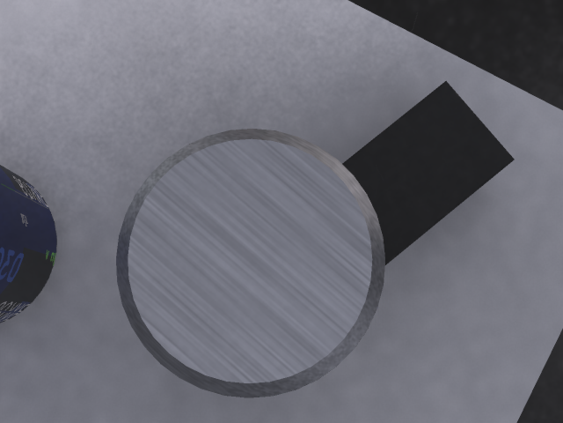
Q: What's nearer the camera in this picture, the can located at x=250, y=263 or the box located at x=426, y=166?
A: the can
Q: Please tell me the depth of the spot at x=128, y=116 as seen from the camera. (Unit: cm)
A: 33.4 cm
Q: Tell me how far into the scene the spot at x=72, y=155 sits, measured from the camera. (Unit: cm)
A: 33.2 cm
Q: Can you tell if the spot at x=534, y=7 is more than 30 cm away from the camera?
A: yes
